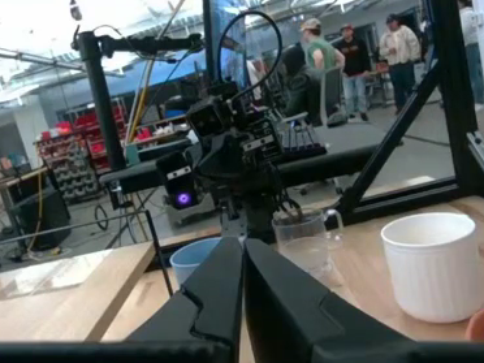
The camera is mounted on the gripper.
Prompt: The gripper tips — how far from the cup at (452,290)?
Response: 325 mm.

